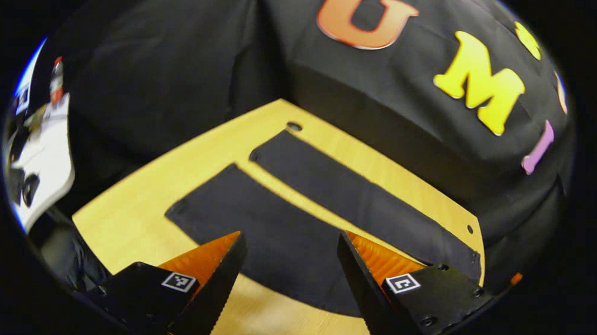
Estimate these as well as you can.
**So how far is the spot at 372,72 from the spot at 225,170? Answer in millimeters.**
about 515 millimeters

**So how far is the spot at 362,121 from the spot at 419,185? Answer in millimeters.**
about 332 millimeters

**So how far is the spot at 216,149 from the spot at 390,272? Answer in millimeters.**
about 391 millimeters

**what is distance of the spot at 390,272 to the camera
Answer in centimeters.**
about 8.0 centimeters

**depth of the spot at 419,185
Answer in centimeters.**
about 58.8 centimeters

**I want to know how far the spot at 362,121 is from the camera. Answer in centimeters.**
about 59.8 centimeters

